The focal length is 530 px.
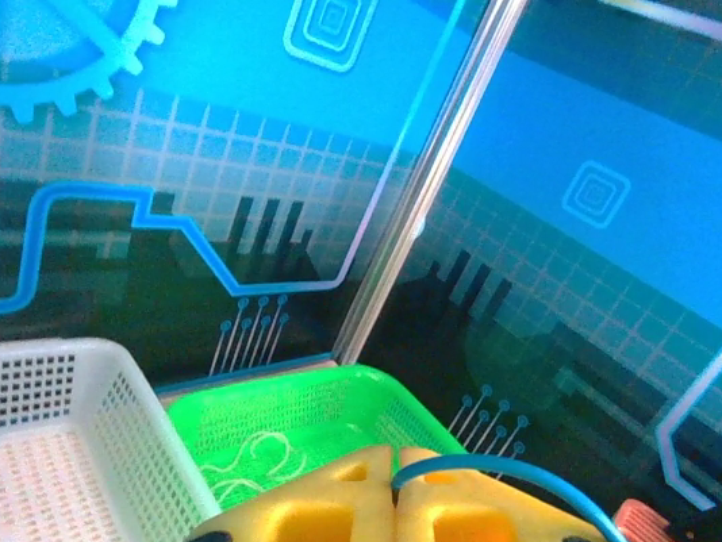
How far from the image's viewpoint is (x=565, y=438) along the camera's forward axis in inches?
29.49

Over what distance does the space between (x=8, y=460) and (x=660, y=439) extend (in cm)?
77.2

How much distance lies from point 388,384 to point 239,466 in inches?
9.81

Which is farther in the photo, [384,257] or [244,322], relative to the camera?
[384,257]

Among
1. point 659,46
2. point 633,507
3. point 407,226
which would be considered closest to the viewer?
point 633,507

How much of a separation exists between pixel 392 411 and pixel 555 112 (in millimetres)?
500

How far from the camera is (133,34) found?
0.503m

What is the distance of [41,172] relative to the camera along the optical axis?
514mm

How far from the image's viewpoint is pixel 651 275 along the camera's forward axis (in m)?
0.665

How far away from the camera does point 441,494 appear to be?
0.072m

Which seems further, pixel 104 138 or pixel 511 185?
pixel 511 185

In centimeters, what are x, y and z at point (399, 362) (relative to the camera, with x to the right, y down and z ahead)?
(7.1, 16.8, 95.3)

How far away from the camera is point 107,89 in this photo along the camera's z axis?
0.514m

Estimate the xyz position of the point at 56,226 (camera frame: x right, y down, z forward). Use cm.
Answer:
(-31.0, -4.5, 55.1)

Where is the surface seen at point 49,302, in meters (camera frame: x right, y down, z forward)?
(-0.341, 0.035, 0.590)

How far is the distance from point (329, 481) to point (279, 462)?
0.668 metres

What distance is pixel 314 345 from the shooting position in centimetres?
97.2

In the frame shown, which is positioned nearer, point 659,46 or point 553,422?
point 659,46

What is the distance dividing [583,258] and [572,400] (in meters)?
0.206

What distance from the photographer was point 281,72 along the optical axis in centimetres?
62.3

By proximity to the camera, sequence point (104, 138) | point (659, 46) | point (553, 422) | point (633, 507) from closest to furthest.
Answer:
1. point (104, 138)
2. point (633, 507)
3. point (659, 46)
4. point (553, 422)

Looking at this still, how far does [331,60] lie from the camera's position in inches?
25.86

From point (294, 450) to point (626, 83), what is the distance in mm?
664
